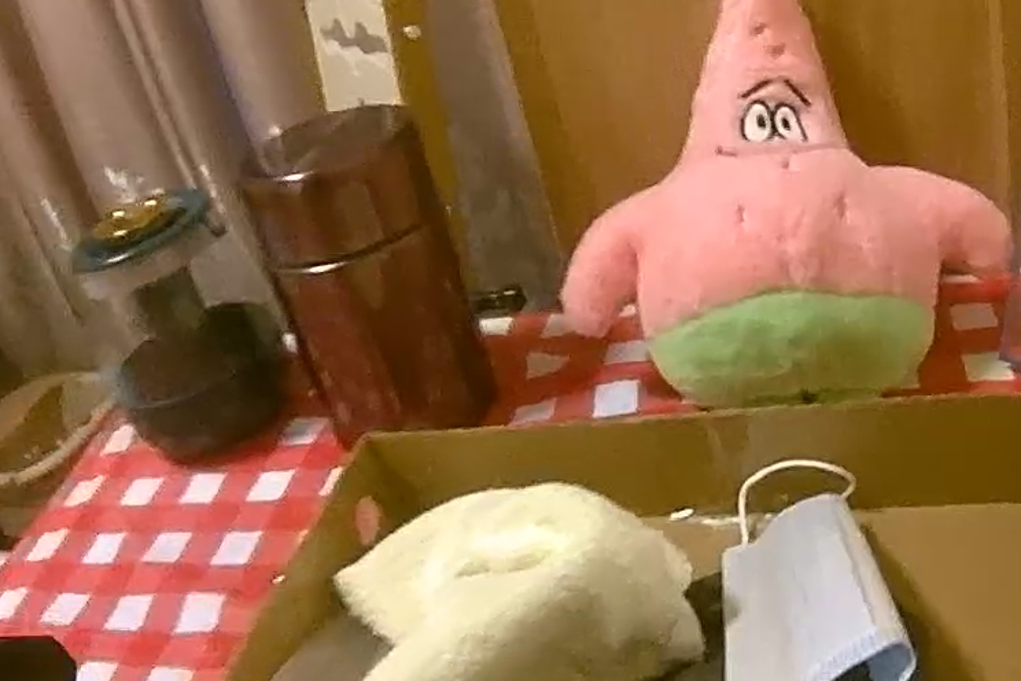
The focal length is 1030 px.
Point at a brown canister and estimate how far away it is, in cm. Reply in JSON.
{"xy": [342, 199], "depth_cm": 52.4}
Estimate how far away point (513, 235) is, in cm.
140.8
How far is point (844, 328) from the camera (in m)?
0.497
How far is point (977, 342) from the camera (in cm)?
57.3
